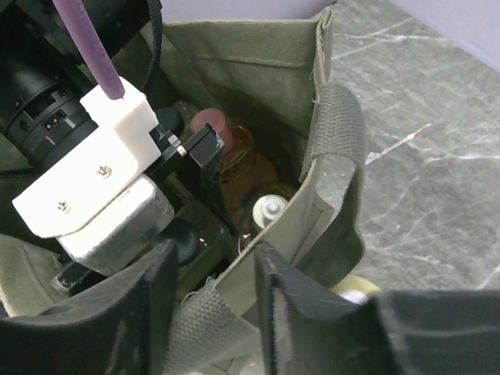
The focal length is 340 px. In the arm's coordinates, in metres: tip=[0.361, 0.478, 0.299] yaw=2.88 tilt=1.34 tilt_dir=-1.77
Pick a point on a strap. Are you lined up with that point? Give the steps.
Strap: at (337, 134)
Where the gripper would land if lowered straight down: (292, 321)
Gap right in the image: about 0.054 m
Gap up in the image: about 0.042 m
Image right, in the arm's axes = (cos(yaw), sin(yaw)) = (cos(2.88), sin(2.88)) = (-0.966, 0.259)
Image up, in the arm's axes = (-sin(yaw), cos(yaw)) = (-0.259, -0.966)
Move = gap right * image right + gap up * image up = 0.054 * (-0.966, 0.259) + 0.042 * (-0.259, -0.966) = (-0.063, -0.027) m
Target = tip + move = (0.361, 0.478) + (-0.063, -0.027) = (0.298, 0.451) m
Length of the move = sqrt((-0.063)^2 + (-0.027)^2) = 0.069 m
Lined up (within 0.02 m)? 0.069 >= 0.02, so no
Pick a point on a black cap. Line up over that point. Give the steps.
Black cap: at (181, 231)
Where the gripper would land if lowered straight down: (292, 321)
Gap right in the image: about -0.056 m
Gap up in the image: about 0.042 m
Image right, in the arm's axes = (cos(yaw), sin(yaw)) = (cos(2.88), sin(2.88)) = (-0.966, 0.259)
Image up, in the arm's axes = (-sin(yaw), cos(yaw)) = (-0.259, -0.966)
Move = gap right * image right + gap up * image up = -0.056 * (-0.966, 0.259) + 0.042 * (-0.259, -0.966) = (0.043, -0.055) m
Target = tip + move = (0.361, 0.478) + (0.043, -0.055) = (0.404, 0.423) m
Length of the move = sqrt(0.043^2 + (-0.055)^2) = 0.070 m
Already lined up (within 0.02 m)? 0.070 >= 0.02, so no
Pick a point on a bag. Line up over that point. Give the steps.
Bag: at (263, 71)
Where the gripper would land if lowered straight down: (292, 321)
Gap right in the image: about 0.018 m, ignoring height (the point only appears left of the landing spot because of the viewpoint)
Gap up in the image: about 0.134 m
Image right, in the arm's axes = (cos(yaw), sin(yaw)) = (cos(2.88), sin(2.88)) = (-0.966, 0.259)
Image up, in the arm's axes = (-sin(yaw), cos(yaw)) = (-0.259, -0.966)
Move = gap right * image right + gap up * image up = 0.018 * (-0.966, 0.259) + 0.134 * (-0.259, -0.966) = (-0.052, -0.125) m
Target = tip + move = (0.361, 0.478) + (-0.052, -0.125) = (0.309, 0.353) m
Length of the move = sqrt((-0.052)^2 + (-0.125)^2) = 0.135 m
Already lined up (within 0.02 m)? 0.135 >= 0.02, so no
